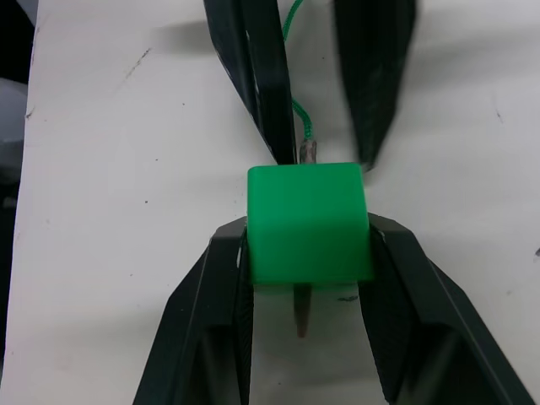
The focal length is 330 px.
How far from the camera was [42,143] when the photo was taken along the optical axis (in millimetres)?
118

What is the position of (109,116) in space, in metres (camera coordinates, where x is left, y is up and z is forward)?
(0.059, 0.031, 0.120)

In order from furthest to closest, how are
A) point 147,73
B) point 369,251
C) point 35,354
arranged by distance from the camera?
1. point 147,73
2. point 35,354
3. point 369,251

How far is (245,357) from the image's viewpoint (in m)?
0.07

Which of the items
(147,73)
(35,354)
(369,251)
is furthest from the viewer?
(147,73)

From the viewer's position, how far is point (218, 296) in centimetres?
6.3

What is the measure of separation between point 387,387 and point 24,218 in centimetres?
11.9

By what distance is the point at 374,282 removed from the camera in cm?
7.4

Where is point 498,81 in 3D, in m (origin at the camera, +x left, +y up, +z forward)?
(-0.080, 0.042, 0.114)

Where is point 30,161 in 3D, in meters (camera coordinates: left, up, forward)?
(0.085, 0.014, 0.115)

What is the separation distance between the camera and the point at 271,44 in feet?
0.27

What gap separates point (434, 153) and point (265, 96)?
0.194 ft

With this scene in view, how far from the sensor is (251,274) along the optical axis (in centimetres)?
7.3

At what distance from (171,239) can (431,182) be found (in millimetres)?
83

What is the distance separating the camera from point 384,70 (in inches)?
3.16

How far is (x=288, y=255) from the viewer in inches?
2.89

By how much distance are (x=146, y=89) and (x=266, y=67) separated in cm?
6.1

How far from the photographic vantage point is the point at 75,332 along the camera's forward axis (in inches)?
3.77

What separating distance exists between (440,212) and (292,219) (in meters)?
0.05

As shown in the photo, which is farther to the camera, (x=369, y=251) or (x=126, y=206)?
(x=126, y=206)

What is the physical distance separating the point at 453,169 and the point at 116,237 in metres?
0.11

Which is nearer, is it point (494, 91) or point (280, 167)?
point (280, 167)

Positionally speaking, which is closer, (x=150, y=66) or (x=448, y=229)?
(x=448, y=229)
